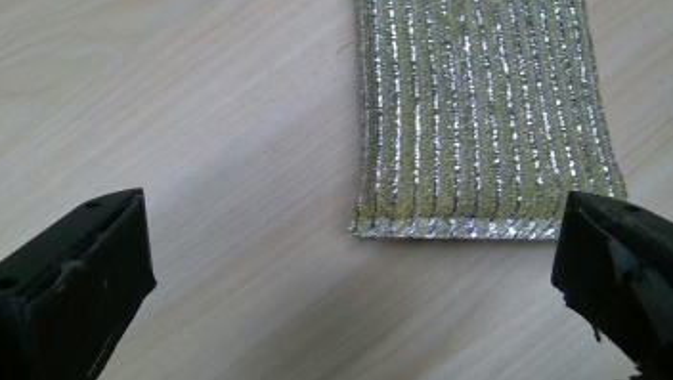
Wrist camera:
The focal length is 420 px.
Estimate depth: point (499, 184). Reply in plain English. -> From the viewpoint of this photo, point (499, 184) is 14.1 centimetres away.
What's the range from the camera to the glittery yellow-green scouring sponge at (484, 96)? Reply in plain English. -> Measured from the camera, the glittery yellow-green scouring sponge at (484, 96) is 15.0 centimetres away.
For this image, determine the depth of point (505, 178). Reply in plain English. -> From the lens, point (505, 178) is about 14.2 centimetres away.
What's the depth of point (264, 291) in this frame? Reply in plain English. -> The camera is separated from point (264, 291) by 14.5 centimetres.
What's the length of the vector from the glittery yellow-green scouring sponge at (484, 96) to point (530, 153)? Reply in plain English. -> A straight line from the glittery yellow-green scouring sponge at (484, 96) to point (530, 153) would be 2.5 centimetres long.
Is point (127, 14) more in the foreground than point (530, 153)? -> no
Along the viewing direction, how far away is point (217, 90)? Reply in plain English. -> The picture puts point (217, 90) at a depth of 16.4 centimetres.
